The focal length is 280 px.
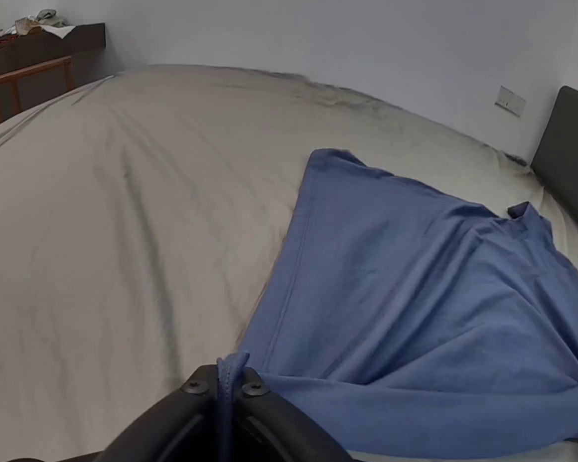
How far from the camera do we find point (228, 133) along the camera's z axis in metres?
0.521

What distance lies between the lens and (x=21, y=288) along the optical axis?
0.181 meters

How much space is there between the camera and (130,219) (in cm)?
28.4

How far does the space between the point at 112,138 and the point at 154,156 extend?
12.6 cm

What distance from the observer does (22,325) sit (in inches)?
6.18

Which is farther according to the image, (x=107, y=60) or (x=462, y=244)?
(x=107, y=60)

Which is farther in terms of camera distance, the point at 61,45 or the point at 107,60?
the point at 107,60

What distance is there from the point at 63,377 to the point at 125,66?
1.555 m

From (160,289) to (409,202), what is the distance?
1.185ft

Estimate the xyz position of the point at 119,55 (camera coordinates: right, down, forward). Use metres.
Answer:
(-0.822, -0.943, 1.107)

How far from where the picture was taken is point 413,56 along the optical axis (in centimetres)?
101.6

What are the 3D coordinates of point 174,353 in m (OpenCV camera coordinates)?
(-0.084, 0.093, 0.188)

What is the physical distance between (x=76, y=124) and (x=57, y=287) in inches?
18.70

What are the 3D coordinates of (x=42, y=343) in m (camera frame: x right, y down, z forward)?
(-0.193, 0.091, 0.155)

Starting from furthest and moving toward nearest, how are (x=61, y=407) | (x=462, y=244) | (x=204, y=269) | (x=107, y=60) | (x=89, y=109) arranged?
(x=107, y=60) > (x=89, y=109) > (x=462, y=244) > (x=204, y=269) > (x=61, y=407)

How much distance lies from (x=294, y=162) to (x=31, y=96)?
146.4 centimetres

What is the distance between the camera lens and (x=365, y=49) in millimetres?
1037

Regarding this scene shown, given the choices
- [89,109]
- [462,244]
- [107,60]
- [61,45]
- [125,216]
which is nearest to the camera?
[125,216]

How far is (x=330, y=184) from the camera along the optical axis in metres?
0.408

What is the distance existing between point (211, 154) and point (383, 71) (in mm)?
1015

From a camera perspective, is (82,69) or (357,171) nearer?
(357,171)

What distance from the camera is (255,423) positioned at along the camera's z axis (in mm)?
67

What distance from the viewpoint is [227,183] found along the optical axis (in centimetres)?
37.8
